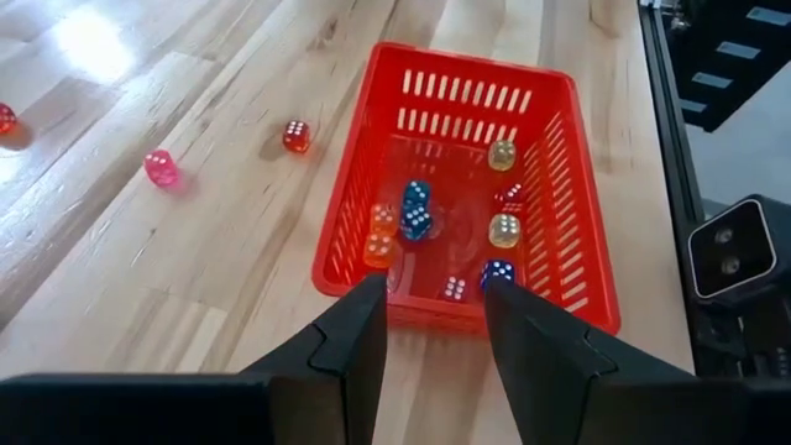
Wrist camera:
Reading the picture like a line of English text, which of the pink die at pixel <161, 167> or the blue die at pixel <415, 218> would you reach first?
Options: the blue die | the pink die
the pink die
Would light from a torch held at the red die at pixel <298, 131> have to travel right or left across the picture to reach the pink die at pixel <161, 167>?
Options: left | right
left
